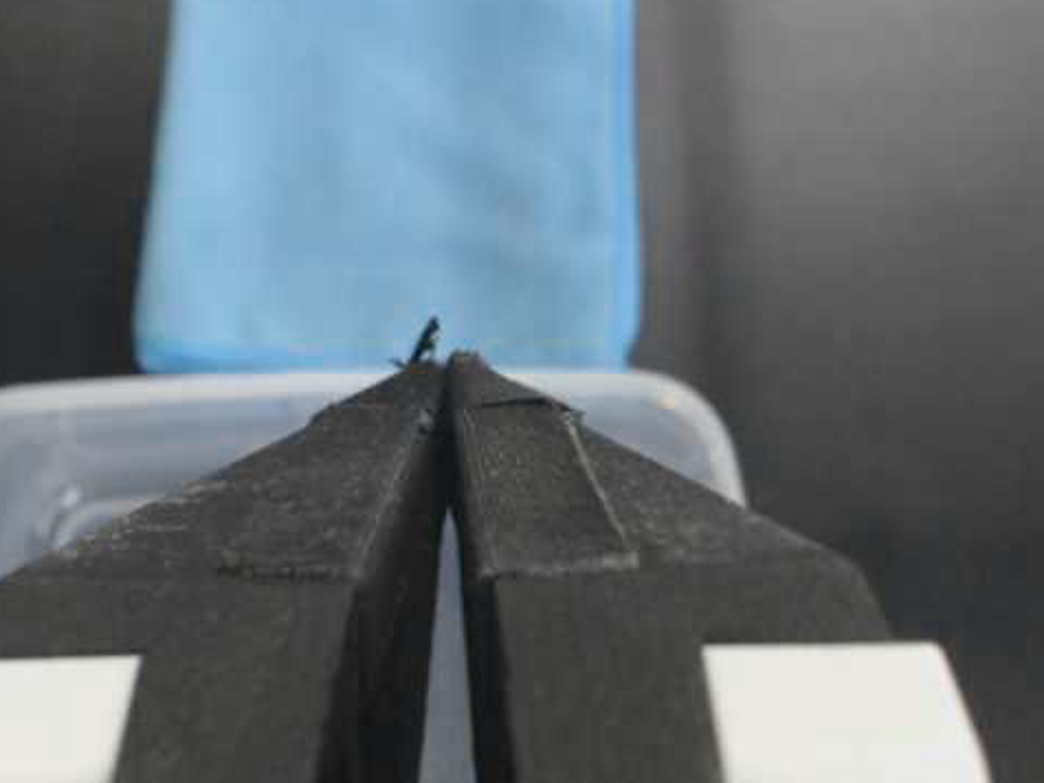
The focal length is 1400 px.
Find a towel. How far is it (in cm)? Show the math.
Position in the image: (390, 163)
Edge pixels: (154, 161), (636, 161)
Size in pixels = 636 - 154 = 482 px
True size ≈ 15.4 cm
Distance from the camera = focal length * true size / size in pixels = 1400 * 15.4 / 482 = 44.7 cm
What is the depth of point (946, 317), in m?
0.433
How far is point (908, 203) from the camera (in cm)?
44.9
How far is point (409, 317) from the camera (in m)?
0.424
